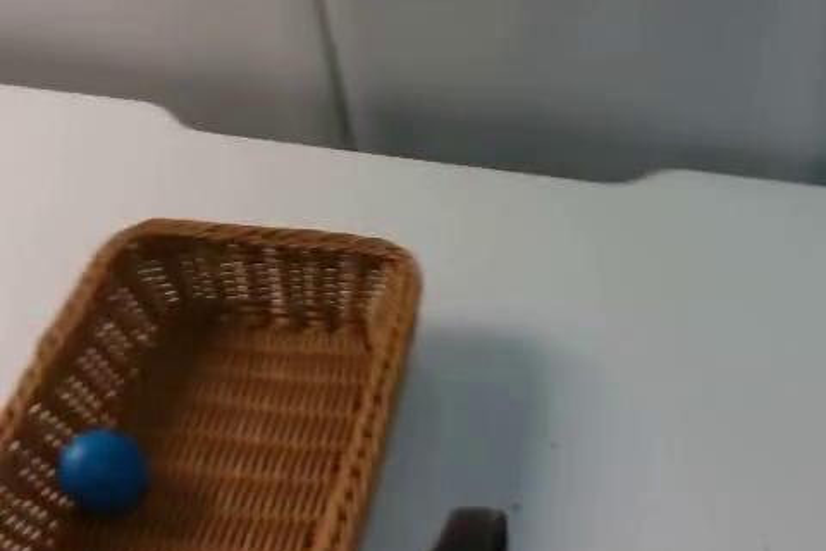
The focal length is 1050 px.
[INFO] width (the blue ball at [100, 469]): 1.8 inches.
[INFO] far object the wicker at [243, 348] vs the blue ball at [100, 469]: The wicker.
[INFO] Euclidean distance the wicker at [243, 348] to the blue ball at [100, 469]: 5.2 inches.
